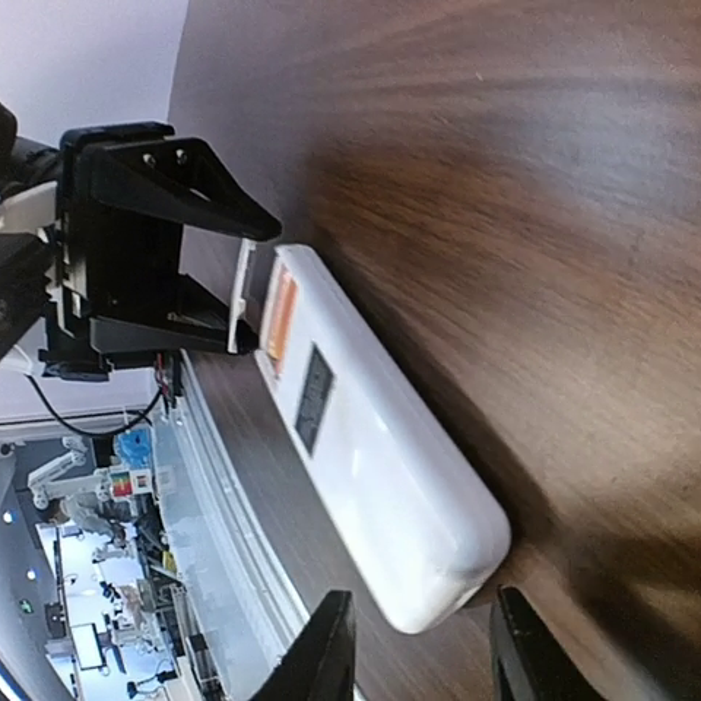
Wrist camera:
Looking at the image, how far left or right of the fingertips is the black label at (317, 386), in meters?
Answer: I'd say 0.031 m left.
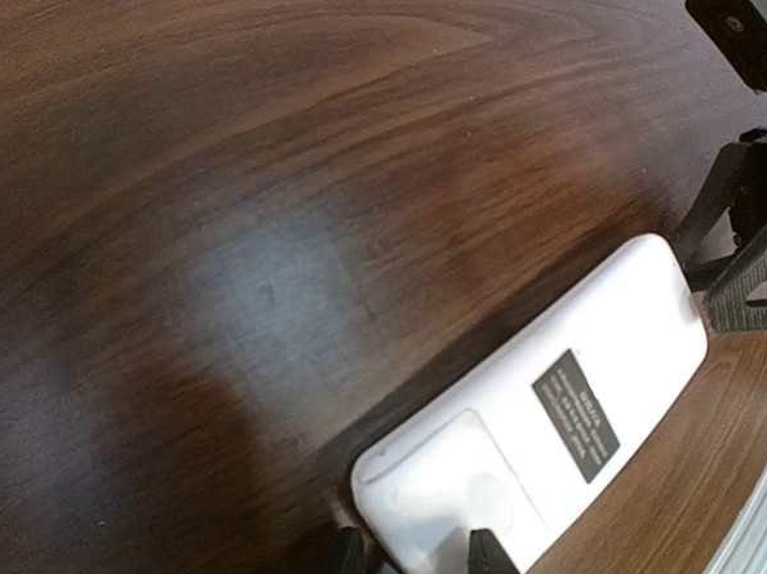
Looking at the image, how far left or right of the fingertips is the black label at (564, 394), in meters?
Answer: I'd say 0.040 m right.
